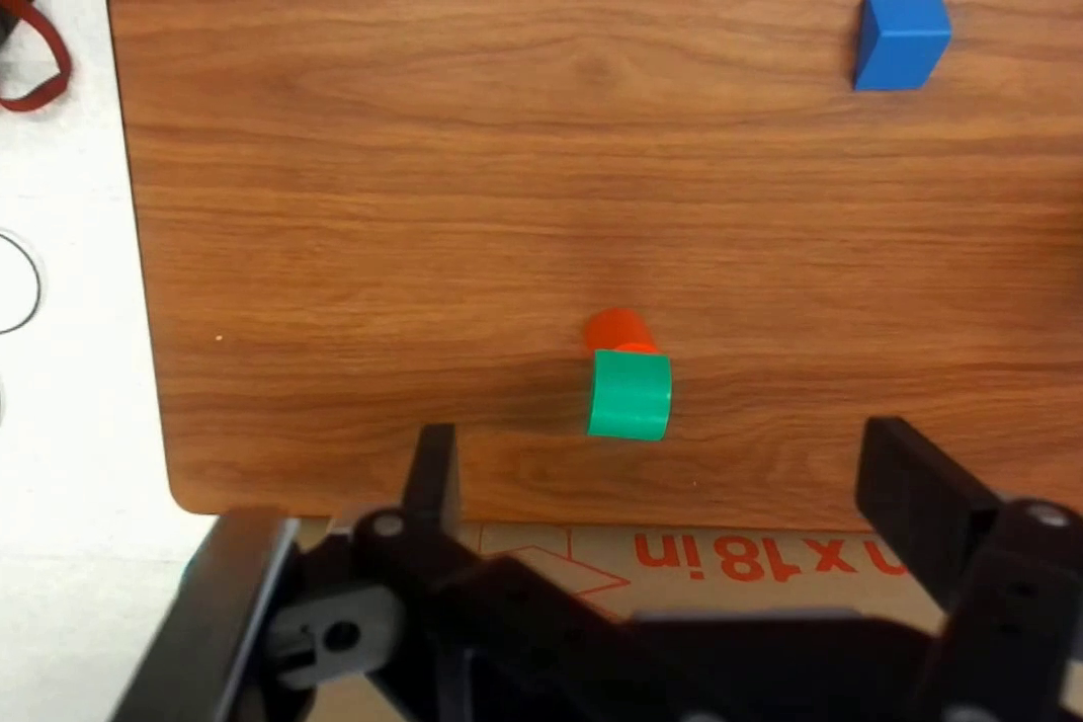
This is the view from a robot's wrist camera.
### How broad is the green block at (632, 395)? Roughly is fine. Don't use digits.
three centimetres

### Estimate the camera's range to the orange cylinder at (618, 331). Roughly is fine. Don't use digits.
thirty-two centimetres

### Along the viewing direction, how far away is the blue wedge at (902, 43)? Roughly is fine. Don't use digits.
thirty centimetres

